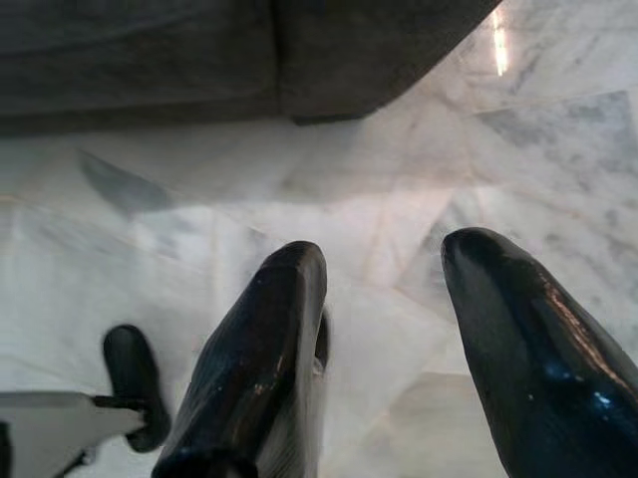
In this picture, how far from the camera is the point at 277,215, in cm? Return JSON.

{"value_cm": 66}

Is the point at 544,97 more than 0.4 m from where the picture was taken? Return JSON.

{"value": true}

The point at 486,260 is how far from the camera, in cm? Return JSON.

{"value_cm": 8}

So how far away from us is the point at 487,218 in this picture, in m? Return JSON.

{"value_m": 0.69}

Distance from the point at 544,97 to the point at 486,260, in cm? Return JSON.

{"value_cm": 77}

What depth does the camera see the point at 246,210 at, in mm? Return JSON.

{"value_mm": 661}

